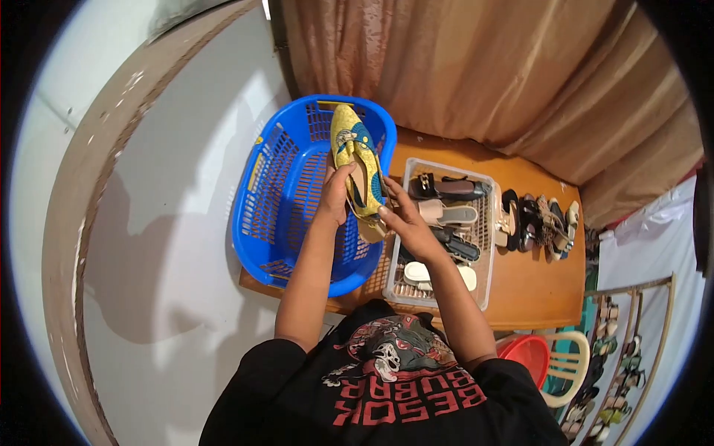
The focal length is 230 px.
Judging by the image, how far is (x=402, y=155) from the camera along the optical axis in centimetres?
90.0

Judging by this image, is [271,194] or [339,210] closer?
[339,210]

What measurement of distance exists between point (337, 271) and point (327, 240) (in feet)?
1.26

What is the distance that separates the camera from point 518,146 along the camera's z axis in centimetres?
75.4

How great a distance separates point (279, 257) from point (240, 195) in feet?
0.81

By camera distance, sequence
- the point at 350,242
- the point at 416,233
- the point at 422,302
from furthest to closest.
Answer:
the point at 350,242 → the point at 422,302 → the point at 416,233

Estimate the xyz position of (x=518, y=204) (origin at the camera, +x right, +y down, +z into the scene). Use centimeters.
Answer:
(63.6, -6.7, 77.3)

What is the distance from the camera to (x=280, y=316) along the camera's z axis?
0.38m

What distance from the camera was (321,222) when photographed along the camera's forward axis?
396 millimetres

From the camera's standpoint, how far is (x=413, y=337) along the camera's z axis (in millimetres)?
366

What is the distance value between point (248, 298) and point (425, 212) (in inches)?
31.24

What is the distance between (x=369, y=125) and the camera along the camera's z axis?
0.69 metres

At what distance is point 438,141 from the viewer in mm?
886

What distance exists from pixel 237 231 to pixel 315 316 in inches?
12.85

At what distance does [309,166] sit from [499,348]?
3.799ft

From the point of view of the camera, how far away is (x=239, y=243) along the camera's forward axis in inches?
21.00

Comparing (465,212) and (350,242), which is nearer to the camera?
(465,212)

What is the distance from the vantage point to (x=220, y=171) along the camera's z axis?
554mm

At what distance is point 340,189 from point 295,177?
0.47 m

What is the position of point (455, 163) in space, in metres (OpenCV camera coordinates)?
(0.388, -0.237, 0.882)

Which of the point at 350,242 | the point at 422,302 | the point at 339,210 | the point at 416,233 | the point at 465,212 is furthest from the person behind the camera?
the point at 350,242

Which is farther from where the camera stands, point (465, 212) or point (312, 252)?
point (465, 212)

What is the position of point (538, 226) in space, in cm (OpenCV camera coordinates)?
(73.4, 2.4, 74.8)
